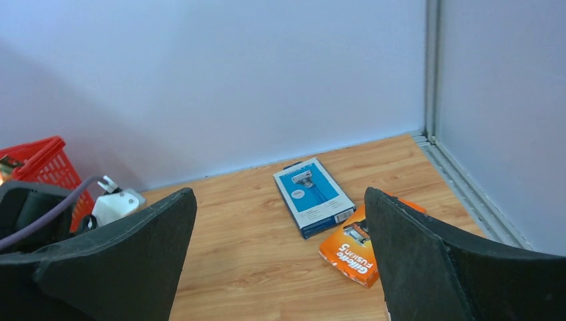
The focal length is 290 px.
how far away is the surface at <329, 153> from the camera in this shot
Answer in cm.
75.1 cm

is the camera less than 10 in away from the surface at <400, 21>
no

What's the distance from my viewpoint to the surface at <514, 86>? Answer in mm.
428 mm

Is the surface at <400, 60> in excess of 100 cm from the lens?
no

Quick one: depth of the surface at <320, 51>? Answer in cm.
64.2 cm

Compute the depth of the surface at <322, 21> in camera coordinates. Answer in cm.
60.7 cm

